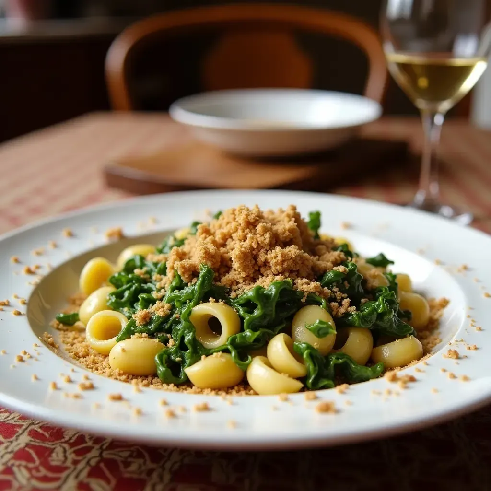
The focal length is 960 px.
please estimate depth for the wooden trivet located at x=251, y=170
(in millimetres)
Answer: 790 millimetres
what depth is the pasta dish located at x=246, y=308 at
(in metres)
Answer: 0.503 metres
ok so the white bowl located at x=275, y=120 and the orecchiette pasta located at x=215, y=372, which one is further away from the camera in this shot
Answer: the white bowl
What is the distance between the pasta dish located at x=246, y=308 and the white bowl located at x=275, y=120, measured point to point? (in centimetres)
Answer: 44.0 centimetres
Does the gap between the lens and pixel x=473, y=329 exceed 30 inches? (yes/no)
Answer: no
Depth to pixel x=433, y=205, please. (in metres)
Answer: 0.719 metres
